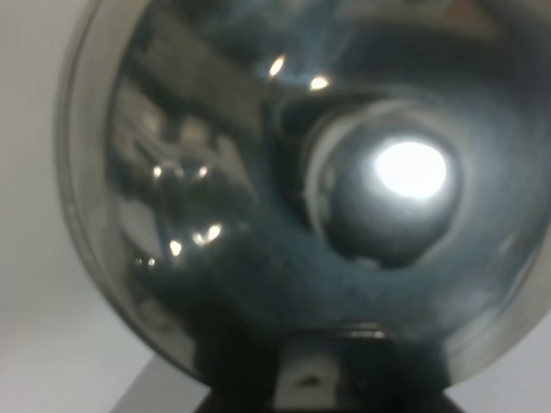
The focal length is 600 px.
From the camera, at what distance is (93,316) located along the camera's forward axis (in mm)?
265

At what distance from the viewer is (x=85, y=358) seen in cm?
28.0

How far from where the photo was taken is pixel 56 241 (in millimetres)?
223

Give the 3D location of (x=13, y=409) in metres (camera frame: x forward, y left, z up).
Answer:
(0.264, 0.113, -0.087)

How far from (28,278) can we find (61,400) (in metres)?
0.092

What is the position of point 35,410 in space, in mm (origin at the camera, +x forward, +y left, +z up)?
(277, 108, -92)

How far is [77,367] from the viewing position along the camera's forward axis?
0.917 feet

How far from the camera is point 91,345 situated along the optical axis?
0.277 meters

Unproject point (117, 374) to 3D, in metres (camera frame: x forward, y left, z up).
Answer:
(0.309, 0.080, -0.085)

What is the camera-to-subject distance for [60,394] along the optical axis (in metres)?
0.284

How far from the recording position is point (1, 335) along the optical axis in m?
0.230

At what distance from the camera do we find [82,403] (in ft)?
0.992

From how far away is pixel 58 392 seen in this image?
282mm
